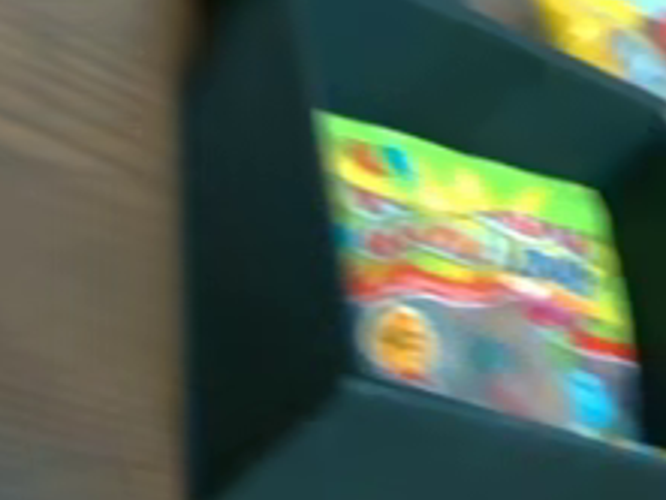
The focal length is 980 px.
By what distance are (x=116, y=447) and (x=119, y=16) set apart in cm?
19.3

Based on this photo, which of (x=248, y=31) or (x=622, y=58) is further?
(x=622, y=58)

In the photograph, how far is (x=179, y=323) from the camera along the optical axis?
315 mm

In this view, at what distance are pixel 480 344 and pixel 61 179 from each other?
15.8 centimetres

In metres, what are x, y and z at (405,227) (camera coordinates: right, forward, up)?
(0.026, 0.377, 0.009)

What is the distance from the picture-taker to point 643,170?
44.0 cm

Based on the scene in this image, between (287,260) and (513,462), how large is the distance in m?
0.078

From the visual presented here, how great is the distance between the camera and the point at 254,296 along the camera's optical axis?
284 millimetres

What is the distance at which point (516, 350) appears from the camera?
1.216 ft

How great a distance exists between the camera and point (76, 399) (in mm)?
277

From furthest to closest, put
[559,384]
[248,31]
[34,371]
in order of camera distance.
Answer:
[559,384]
[248,31]
[34,371]

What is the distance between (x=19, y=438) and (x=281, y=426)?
7.1cm

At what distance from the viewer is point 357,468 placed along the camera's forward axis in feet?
0.849

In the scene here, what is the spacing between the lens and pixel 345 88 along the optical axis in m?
0.393

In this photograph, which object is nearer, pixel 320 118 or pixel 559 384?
pixel 320 118

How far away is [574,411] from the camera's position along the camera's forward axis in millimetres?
376

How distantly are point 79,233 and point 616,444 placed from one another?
0.170m

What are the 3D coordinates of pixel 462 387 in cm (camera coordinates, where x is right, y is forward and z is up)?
(4.2, 34.3, -4.5)

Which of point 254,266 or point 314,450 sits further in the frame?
point 254,266

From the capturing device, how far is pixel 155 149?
357mm

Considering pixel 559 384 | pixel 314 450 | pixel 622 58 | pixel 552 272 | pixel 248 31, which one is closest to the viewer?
pixel 314 450

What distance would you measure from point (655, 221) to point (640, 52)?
0.206 m

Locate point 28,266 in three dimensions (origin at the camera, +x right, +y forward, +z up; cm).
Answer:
(-9.4, 29.4, -0.5)
